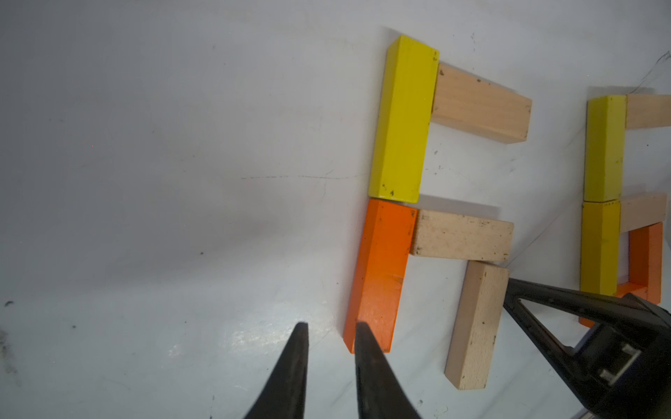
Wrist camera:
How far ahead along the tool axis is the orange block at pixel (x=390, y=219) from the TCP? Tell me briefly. Around 2.4 in forward.
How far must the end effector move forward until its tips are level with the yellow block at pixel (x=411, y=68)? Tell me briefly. 3.7 in along the approach axis.
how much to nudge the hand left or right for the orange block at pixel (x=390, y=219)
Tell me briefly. From here, 1.4 in right.
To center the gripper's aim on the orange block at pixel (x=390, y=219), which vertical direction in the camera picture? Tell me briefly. Up from the camera's view.
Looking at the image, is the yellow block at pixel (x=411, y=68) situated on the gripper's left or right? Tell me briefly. It's right for the yellow block at pixel (x=411, y=68).
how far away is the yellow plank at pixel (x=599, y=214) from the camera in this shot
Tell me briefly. Roughly 8.5 in.
